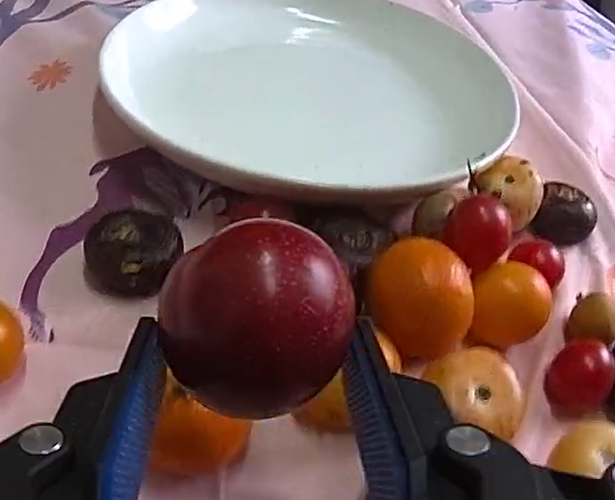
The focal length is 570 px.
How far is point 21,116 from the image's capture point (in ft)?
1.011

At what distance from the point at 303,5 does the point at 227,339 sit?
0.377 m

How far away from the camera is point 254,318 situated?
0.099m

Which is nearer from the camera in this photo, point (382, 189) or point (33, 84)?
point (382, 189)

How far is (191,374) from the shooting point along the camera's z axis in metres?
0.105

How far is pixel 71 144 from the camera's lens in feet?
0.967

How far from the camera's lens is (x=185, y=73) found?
0.342 m

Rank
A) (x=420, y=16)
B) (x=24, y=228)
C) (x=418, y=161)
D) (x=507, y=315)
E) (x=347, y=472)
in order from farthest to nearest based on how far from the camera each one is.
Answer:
(x=420, y=16), (x=418, y=161), (x=24, y=228), (x=507, y=315), (x=347, y=472)

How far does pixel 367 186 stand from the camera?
24.1 centimetres

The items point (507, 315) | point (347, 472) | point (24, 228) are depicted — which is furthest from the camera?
point (24, 228)

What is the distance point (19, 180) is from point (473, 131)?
10.33 inches

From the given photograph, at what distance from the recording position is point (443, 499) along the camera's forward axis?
0.074 meters

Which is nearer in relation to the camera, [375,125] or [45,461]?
[45,461]

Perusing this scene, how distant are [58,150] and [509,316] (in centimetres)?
24.7

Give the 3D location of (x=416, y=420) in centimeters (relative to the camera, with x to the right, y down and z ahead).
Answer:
(1.8, 2.8, 8.9)

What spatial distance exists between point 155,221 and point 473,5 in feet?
1.409

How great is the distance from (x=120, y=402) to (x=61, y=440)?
0.014 meters

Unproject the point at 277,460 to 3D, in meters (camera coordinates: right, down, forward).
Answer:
(-0.010, 0.075, 0.191)

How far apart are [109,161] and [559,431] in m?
0.259

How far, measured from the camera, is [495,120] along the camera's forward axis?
32.0cm

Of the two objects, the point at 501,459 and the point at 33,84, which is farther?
the point at 33,84

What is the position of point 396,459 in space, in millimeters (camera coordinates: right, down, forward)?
(14, 32, 81)

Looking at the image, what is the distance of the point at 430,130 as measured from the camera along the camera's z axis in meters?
0.335
